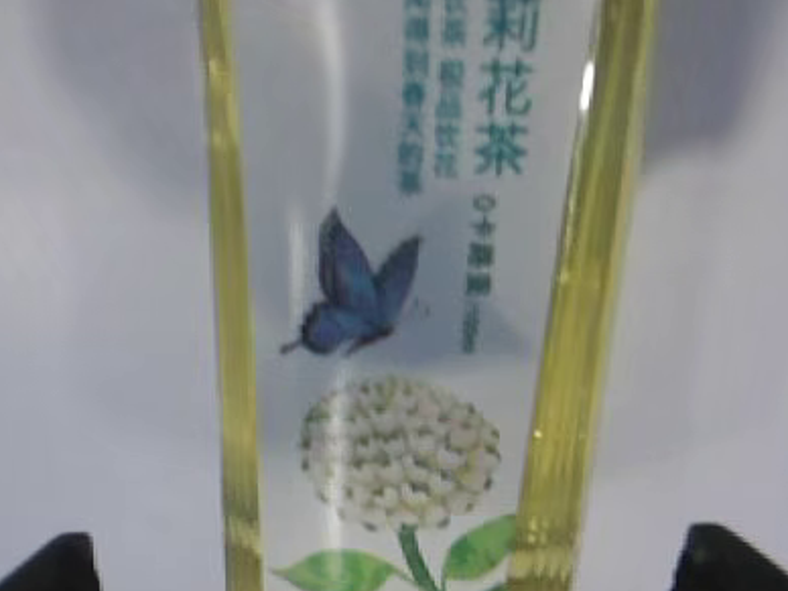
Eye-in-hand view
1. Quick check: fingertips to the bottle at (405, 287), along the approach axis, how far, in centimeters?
approximately 2.0cm
